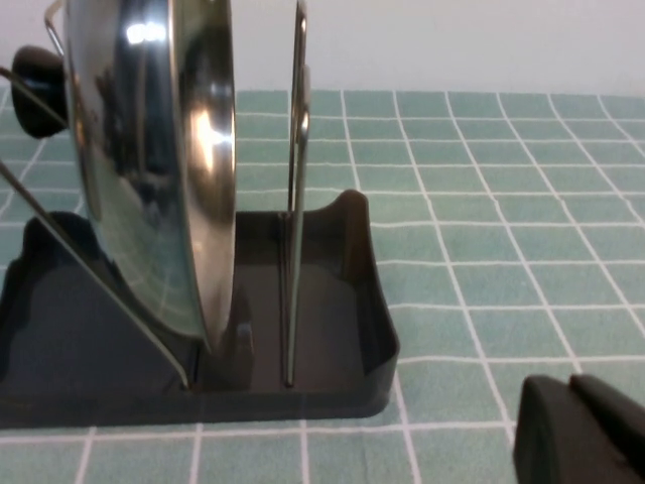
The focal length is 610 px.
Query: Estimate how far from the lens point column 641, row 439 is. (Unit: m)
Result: 0.090 m
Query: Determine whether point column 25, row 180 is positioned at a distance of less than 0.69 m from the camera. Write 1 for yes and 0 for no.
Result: 1
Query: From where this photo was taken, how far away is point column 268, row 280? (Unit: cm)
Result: 37.8 cm
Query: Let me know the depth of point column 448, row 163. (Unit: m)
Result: 0.488 m
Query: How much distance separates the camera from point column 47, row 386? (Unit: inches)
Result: 12.4 in
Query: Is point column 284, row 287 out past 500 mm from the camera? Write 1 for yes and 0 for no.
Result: 0
